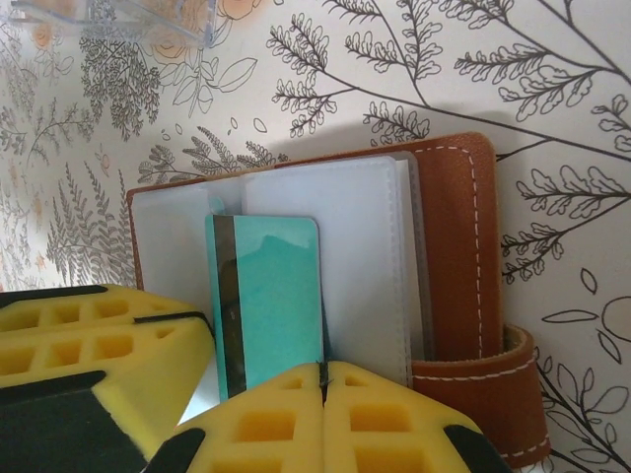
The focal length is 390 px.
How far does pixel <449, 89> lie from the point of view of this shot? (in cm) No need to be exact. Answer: 9cm
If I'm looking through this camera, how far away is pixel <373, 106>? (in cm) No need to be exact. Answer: 10cm
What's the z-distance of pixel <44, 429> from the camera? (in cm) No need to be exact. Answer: 9cm
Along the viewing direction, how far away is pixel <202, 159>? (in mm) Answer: 146mm
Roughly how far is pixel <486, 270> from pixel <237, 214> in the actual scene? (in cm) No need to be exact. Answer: 7cm
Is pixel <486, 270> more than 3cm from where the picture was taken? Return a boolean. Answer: true
